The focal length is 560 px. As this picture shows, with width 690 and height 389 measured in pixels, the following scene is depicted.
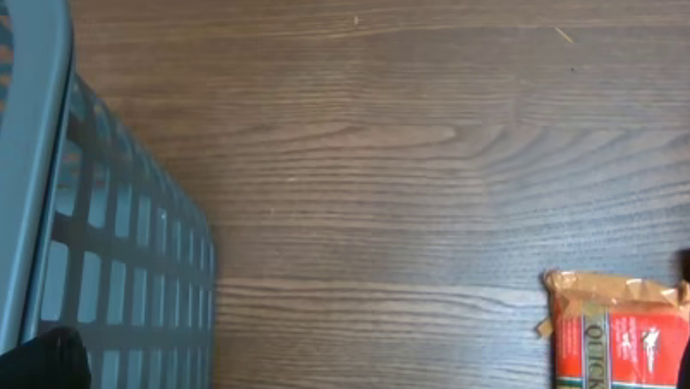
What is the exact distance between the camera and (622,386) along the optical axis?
13.45 inches

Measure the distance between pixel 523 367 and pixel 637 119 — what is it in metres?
0.206

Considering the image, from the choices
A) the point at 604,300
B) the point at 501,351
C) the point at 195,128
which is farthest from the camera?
the point at 195,128

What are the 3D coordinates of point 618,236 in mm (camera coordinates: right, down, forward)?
(198, 31, 396)

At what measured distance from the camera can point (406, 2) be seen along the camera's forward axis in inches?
18.49

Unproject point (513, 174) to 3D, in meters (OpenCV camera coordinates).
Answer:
(0.128, -0.015, 0.419)

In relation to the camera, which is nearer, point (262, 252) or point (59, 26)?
point (59, 26)

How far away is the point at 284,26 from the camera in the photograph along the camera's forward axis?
18.94 inches

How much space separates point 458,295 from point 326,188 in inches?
5.05

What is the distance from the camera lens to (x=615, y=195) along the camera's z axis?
1.325 feet

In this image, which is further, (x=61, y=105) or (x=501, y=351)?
(x=501, y=351)

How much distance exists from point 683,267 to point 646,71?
15.4 cm

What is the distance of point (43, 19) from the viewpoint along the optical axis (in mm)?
171

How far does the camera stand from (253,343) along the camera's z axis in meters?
0.417

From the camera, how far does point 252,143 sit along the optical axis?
0.458m

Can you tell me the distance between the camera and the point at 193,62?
485 millimetres

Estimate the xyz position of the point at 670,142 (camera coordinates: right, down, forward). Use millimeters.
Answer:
(246, -40, 407)

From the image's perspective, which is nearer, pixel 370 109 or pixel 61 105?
pixel 61 105

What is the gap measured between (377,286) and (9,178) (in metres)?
0.289

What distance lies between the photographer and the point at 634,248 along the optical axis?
0.393 meters

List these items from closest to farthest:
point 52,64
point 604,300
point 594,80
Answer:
point 52,64, point 604,300, point 594,80

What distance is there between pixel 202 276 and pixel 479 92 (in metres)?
0.251

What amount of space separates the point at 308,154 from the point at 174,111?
0.124 m
